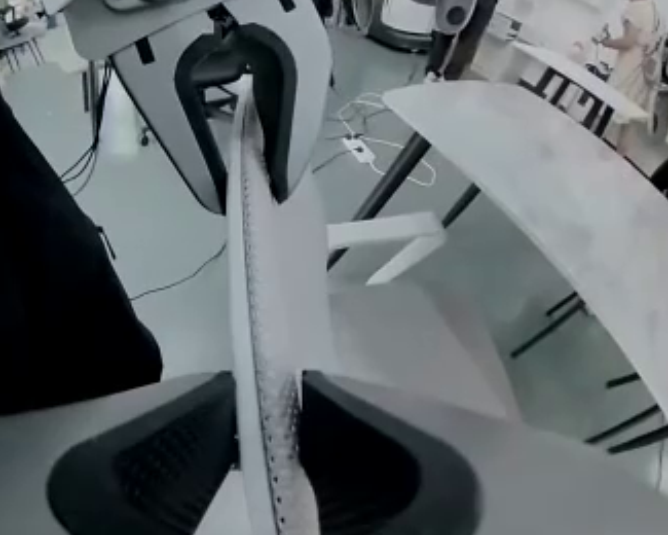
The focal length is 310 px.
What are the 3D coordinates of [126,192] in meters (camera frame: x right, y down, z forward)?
(-0.956, -0.335, 1.212)

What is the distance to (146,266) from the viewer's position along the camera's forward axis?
1.069m

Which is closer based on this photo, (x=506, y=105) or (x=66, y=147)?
(x=506, y=105)

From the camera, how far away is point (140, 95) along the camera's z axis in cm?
10.9

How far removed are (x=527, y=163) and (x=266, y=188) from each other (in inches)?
21.38

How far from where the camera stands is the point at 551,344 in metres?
1.305

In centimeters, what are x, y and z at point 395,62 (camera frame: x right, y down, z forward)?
(70.0, -204.3, 279.6)

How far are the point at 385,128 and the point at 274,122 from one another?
199.4cm

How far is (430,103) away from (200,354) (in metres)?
0.977

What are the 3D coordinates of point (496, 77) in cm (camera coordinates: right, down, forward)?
(198.5, -212.5, 313.9)

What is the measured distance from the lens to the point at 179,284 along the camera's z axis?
1.071 metres

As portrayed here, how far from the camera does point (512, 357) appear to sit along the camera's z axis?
4.030 feet

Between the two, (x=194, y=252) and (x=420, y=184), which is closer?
(x=194, y=252)

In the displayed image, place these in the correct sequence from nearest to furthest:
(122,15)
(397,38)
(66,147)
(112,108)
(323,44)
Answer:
(122,15)
(323,44)
(66,147)
(112,108)
(397,38)

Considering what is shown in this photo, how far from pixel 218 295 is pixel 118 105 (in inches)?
61.34

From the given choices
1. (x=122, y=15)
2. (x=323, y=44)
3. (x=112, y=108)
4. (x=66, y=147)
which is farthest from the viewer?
(x=112, y=108)

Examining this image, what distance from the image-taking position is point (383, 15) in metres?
2.866

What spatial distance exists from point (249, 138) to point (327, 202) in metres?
1.301

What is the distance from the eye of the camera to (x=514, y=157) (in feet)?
1.698

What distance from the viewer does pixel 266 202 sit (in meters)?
0.157

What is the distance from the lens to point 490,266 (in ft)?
4.845

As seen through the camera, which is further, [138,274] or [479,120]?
[138,274]

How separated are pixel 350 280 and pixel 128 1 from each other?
3.858 ft
